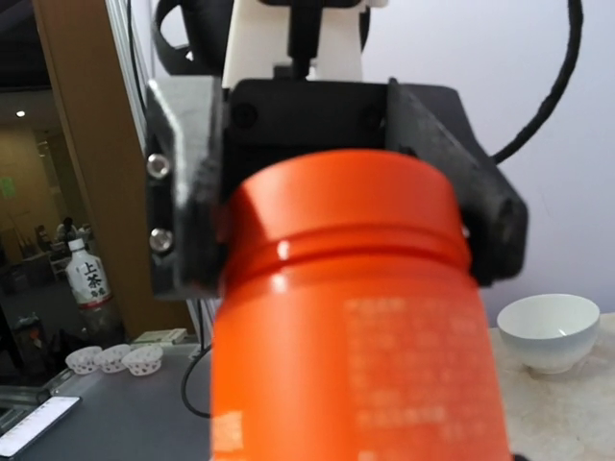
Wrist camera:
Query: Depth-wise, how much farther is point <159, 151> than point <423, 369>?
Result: 6 cm
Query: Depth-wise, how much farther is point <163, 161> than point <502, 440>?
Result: 6 cm
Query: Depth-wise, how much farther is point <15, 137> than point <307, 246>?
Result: 450 cm
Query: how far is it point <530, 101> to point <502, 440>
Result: 65 cm
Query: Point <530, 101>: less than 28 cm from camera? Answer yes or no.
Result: no
